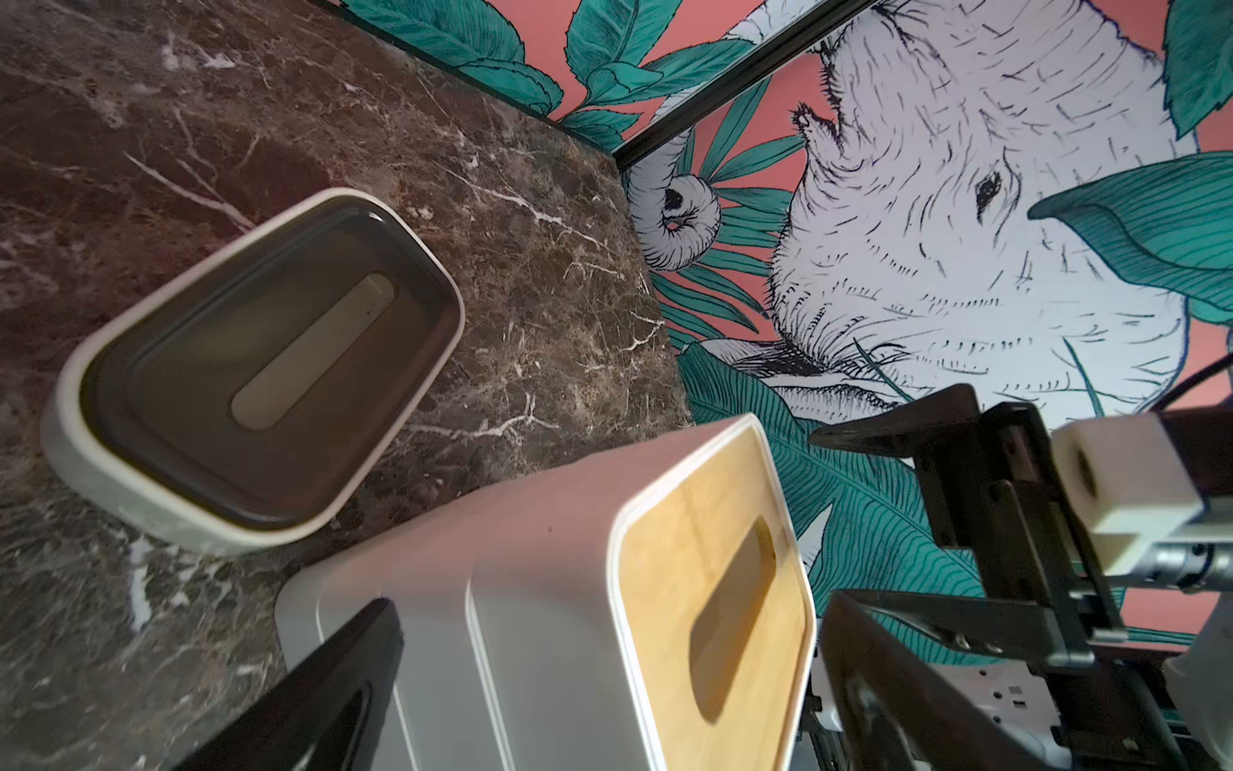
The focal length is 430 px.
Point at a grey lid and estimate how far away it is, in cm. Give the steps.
Pixel: (246, 394)
Edges: (157, 480), (418, 245)
Apparent size = √((418 - 157)² + (480 - 245)²) = 351 px
Physical size ≈ 18.6 cm
Depth = focal length · physical size / apparent size = 430 · 18.6 / 351 = 22.8 cm
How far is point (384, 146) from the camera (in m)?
0.39
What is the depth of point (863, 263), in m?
0.67
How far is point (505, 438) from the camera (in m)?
0.41
